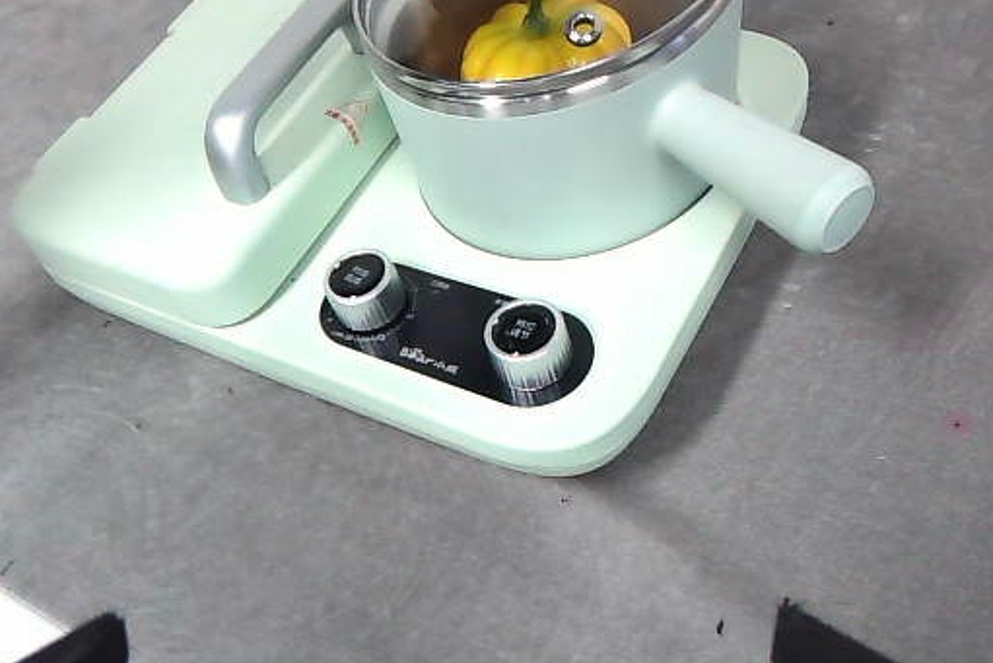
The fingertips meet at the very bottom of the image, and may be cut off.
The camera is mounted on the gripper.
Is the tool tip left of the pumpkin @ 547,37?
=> Yes.
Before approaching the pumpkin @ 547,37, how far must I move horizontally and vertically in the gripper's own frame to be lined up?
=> 4.3 cm right and 9.3 cm up.
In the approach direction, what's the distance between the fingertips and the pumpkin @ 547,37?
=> Approximately 32.1 cm.
